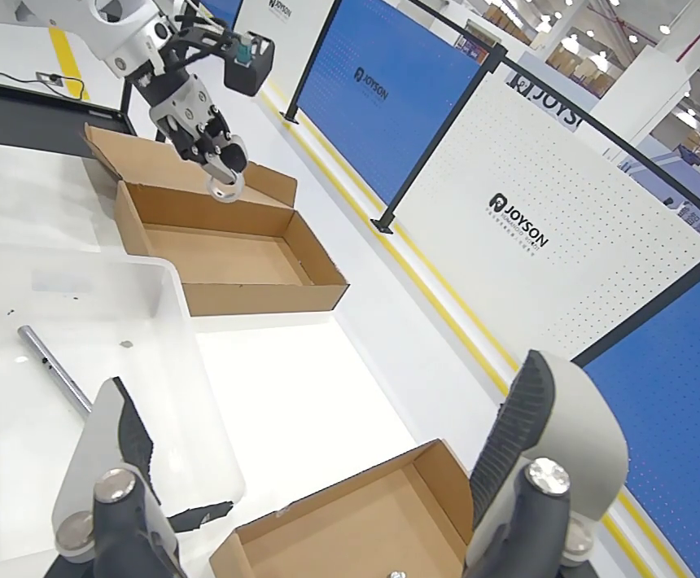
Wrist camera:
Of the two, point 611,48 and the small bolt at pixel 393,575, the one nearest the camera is the small bolt at pixel 393,575.
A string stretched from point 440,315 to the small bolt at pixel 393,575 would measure 6 feet.
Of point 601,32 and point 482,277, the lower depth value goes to point 482,277.
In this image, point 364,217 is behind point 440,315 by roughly 1 foot.
